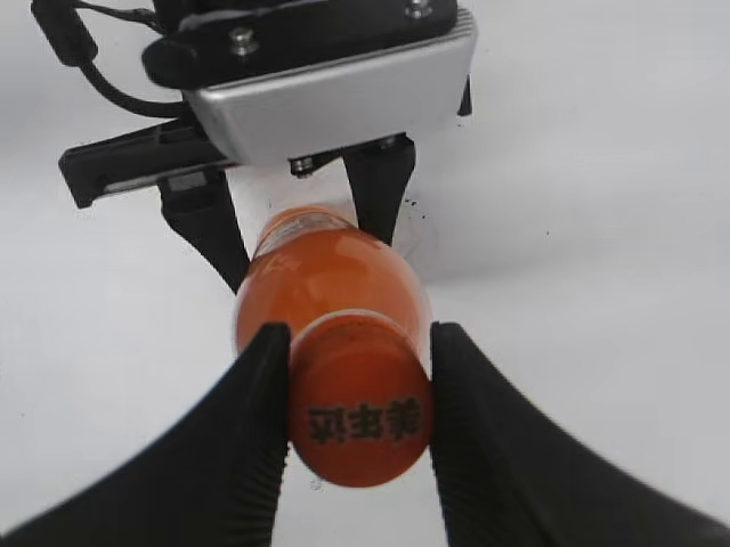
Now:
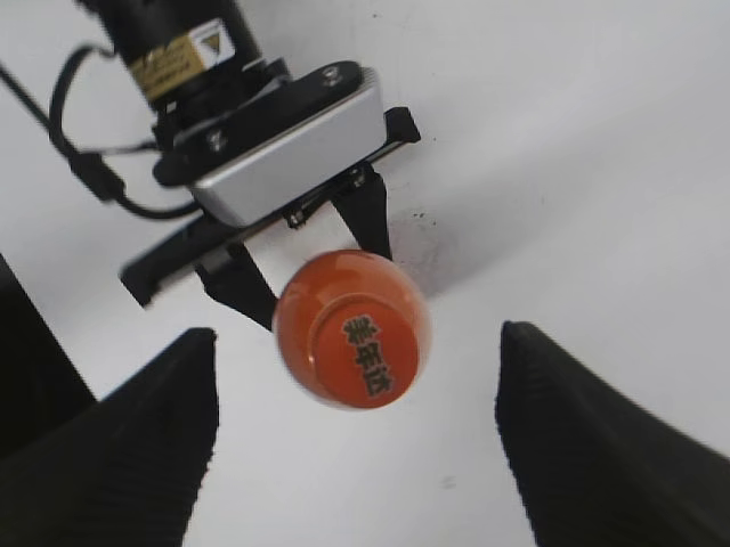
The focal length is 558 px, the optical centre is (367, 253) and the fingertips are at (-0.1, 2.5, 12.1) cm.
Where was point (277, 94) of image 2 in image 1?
[335, 5]
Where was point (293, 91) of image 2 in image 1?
[360, 9]
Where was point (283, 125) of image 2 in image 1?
[338, 52]
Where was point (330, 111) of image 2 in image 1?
[403, 51]
